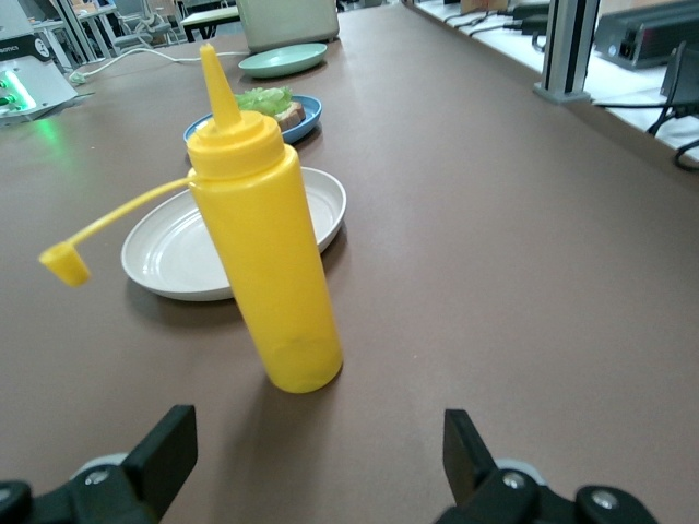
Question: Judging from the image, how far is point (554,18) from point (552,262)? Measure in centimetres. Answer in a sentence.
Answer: The actual distance between point (554,18) and point (552,262) is close to 37.5 cm.

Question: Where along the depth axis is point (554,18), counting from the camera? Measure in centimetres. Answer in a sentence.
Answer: The depth of point (554,18) is 50.4 cm.

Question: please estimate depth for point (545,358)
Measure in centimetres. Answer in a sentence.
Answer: The distance between the lens and point (545,358) is 23.5 cm.

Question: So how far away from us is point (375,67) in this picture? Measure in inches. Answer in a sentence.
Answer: The range from the camera to point (375,67) is 32.3 in.

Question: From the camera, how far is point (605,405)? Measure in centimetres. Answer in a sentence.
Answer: The camera sees point (605,405) at a depth of 20.7 cm.

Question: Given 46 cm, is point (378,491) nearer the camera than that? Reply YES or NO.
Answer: YES

